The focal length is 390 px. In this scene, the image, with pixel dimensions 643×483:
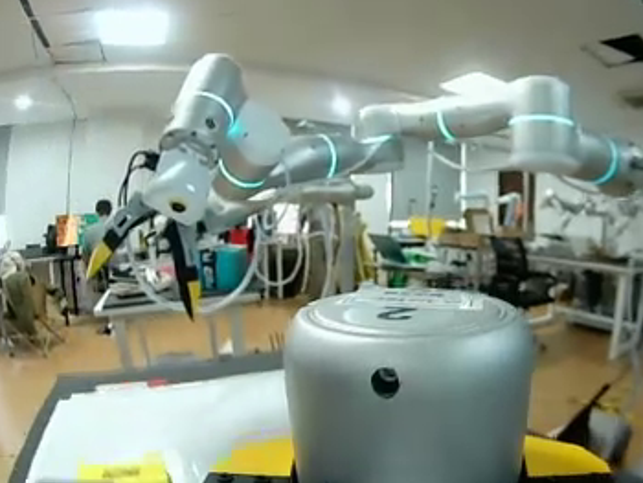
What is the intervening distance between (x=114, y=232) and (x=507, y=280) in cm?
318.9

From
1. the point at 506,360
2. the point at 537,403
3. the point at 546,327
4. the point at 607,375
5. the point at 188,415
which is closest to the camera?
the point at 506,360

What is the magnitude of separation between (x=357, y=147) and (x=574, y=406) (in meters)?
1.945

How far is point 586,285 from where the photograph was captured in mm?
3068

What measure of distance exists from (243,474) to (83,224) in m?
4.931

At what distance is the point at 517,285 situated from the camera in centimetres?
292.7

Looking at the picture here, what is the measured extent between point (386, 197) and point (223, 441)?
485.6cm

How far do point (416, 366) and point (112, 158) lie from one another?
200.01 inches

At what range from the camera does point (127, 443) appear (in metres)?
0.417

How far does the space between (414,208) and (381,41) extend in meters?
2.495

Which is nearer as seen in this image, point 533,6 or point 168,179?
point 168,179

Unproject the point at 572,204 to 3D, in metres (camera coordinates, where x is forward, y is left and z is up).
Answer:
(3.098, -2.317, 0.392)

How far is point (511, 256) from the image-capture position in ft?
10.266

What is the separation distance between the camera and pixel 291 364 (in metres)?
0.075

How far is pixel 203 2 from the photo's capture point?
2.480 meters

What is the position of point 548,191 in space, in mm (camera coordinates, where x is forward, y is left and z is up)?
(3254, -2136, 518)

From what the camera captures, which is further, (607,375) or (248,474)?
(607,375)

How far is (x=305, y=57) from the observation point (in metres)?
3.626

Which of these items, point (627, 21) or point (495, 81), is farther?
point (495, 81)

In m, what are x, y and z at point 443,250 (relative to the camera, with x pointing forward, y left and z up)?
(4.540, -1.469, -0.105)

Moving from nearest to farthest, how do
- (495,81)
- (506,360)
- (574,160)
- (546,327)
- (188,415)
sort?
(506,360) → (188,415) → (574,160) → (546,327) → (495,81)

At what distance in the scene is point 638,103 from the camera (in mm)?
3170

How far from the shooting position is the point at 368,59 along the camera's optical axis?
3566 mm
